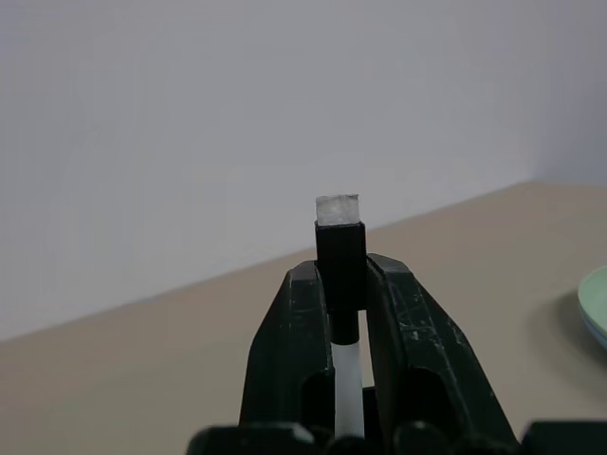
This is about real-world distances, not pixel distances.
Input: Please determine how far apart the point at (271, 204) and the point at (205, 72) are.
Output: 9.0 inches.
Input: Can you tell how far the point at (12, 174) is from the camera?
Output: 19.0 inches.
Input: Let me know the depth of the point at (76, 244).
Output: 20.9 inches.
Input: Of the two, the point at (427, 136) and the point at (43, 147), which one is farther back?
Output: The point at (427, 136).
Input: In this picture, how far from the camera is the point at (271, 204)?
Output: 25.1 inches.
Input: How far into the scene is the point at (205, 72), counting from the camera?
Output: 21.7 inches.
